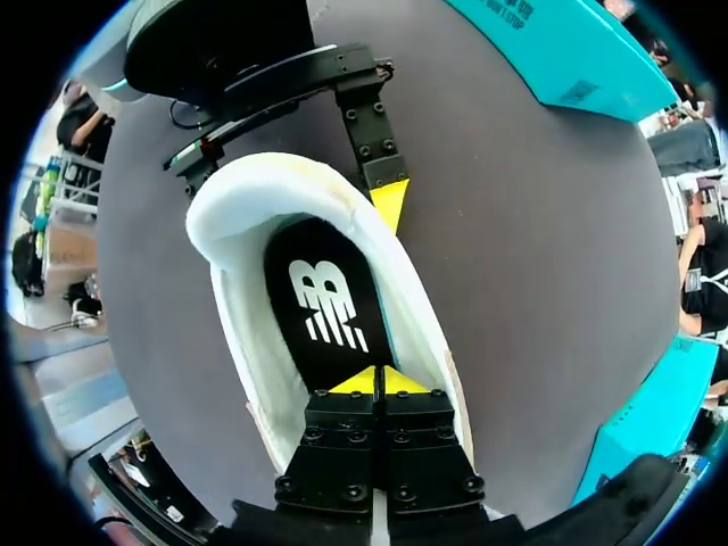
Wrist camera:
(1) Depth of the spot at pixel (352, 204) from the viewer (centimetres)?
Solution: 6.8 centimetres
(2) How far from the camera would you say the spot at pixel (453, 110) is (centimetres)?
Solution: 16.1 centimetres
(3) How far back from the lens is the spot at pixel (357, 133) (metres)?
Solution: 0.098 metres
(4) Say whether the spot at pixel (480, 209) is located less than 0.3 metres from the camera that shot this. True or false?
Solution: true
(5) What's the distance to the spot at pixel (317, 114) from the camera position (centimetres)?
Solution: 16.1 centimetres
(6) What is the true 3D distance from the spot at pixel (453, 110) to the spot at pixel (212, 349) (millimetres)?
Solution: 296 millimetres
